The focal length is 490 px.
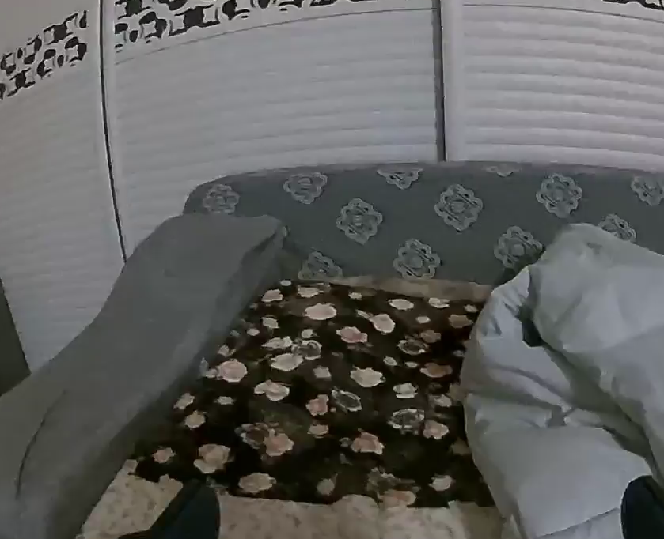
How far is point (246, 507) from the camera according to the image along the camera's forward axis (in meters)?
0.415

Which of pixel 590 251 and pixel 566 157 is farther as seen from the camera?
pixel 566 157

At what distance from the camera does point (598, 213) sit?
0.777 m

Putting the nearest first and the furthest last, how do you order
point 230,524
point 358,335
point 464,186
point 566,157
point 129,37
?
point 230,524, point 358,335, point 464,186, point 566,157, point 129,37

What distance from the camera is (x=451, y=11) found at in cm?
97.7

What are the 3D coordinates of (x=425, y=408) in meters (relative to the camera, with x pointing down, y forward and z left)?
(0.160, 0.539, -0.106)

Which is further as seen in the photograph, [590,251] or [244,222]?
[244,222]

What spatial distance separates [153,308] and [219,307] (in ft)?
0.324

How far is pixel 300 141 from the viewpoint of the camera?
1.181 m

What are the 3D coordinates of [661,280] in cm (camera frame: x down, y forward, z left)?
(0.0, 41.1, -32.6)

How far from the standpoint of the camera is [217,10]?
1133 mm

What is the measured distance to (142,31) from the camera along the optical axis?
1.187 meters

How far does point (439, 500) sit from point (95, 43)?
1.445m

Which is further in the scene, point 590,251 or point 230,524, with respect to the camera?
point 590,251

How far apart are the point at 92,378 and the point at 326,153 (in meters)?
0.790

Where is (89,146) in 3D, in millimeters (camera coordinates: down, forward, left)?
(-387, 1312, 736)

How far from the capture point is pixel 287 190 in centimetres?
94.3

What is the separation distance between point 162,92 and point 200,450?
1058mm

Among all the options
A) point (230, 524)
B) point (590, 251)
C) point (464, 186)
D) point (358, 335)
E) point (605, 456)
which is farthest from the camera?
point (464, 186)

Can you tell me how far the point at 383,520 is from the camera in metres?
0.382

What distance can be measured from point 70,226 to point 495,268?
128.8 centimetres

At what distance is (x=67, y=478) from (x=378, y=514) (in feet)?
0.996

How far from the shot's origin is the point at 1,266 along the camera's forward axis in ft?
5.085
